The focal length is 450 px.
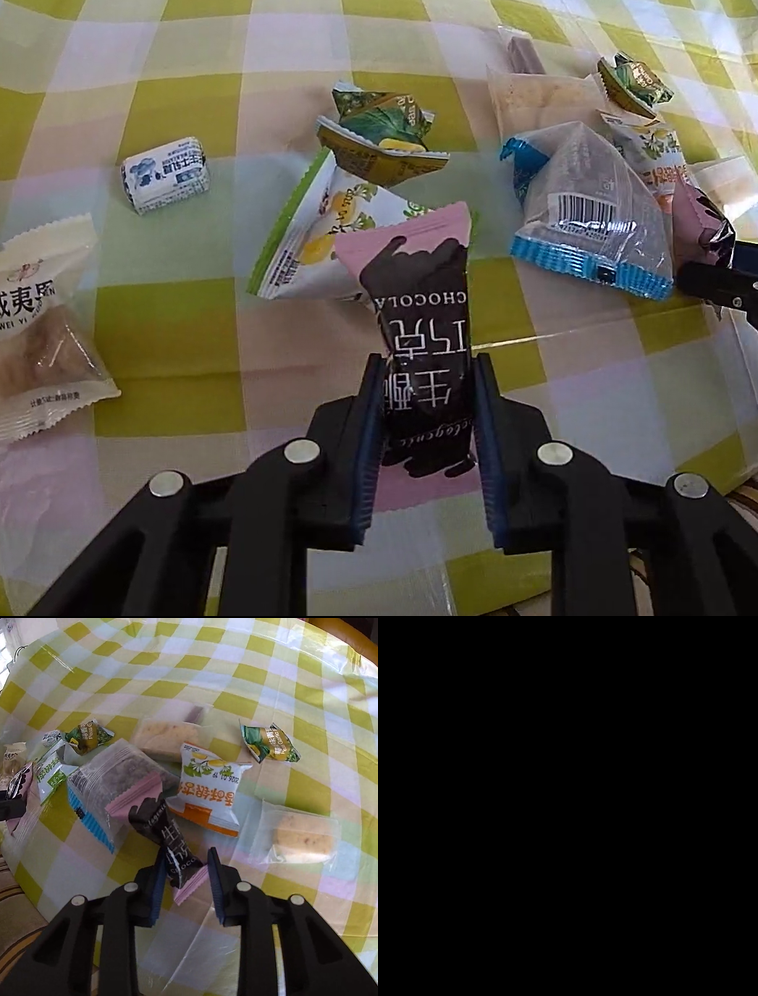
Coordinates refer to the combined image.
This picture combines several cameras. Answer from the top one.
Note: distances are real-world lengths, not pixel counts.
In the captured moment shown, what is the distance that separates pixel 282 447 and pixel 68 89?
21.6 cm

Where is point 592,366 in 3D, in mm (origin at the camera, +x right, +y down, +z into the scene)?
(89, 27, 171)

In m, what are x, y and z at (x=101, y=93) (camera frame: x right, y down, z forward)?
(-0.144, -0.101, 0.174)

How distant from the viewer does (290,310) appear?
158mm

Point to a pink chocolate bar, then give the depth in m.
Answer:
(419, 313), 0.109 m

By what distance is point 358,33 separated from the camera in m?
0.219

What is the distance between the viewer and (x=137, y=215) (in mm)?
159

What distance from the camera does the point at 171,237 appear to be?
15.8cm

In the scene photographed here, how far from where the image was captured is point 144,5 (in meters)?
0.197

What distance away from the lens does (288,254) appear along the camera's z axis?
143 millimetres

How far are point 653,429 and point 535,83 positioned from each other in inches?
7.16

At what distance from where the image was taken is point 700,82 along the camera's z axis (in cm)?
29.4

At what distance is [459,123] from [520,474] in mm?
180

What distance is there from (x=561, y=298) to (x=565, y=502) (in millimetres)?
131

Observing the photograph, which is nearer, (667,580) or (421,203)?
(667,580)

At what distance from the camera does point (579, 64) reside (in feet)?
0.833

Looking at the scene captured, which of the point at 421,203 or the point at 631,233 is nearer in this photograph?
the point at 631,233

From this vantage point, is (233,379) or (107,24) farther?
(107,24)
